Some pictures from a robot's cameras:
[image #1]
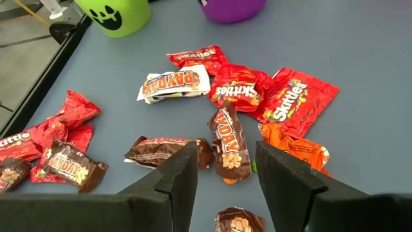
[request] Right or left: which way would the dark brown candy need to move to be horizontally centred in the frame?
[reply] Right
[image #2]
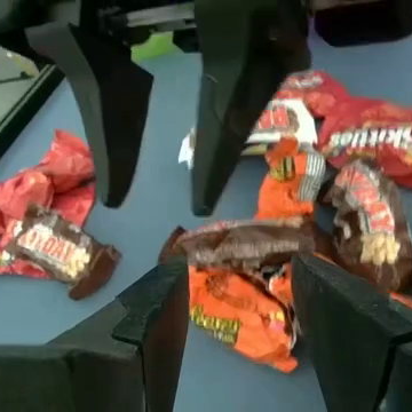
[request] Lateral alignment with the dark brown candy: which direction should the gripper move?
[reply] Left
